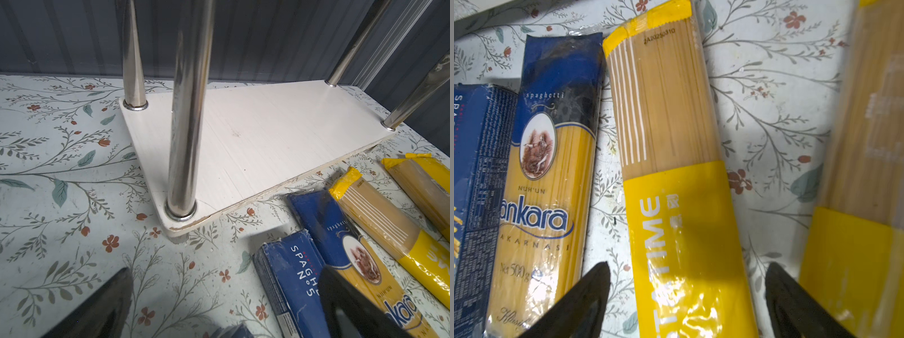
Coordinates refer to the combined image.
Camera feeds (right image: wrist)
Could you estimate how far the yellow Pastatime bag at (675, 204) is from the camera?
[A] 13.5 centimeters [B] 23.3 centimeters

A

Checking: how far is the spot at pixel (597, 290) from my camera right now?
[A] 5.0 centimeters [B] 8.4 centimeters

B

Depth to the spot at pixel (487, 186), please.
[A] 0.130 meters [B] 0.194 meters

B

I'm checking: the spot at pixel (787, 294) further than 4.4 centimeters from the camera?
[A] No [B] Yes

B

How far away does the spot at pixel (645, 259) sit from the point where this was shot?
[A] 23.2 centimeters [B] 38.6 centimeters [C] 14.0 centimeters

C

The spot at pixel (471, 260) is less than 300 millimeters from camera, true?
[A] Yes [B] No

A

